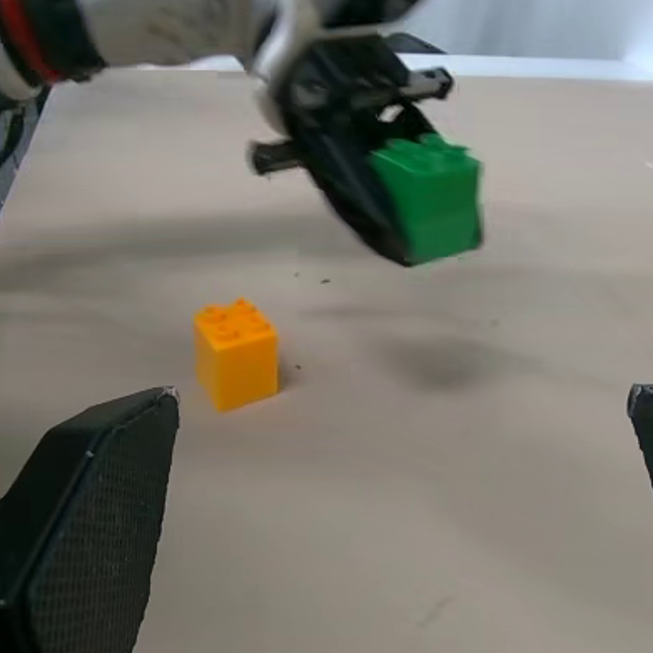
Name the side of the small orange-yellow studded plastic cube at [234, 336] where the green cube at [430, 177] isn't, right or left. left
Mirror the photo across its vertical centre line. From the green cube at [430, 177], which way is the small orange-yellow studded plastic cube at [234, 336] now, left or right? right
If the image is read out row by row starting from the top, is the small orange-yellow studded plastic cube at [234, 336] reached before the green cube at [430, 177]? no
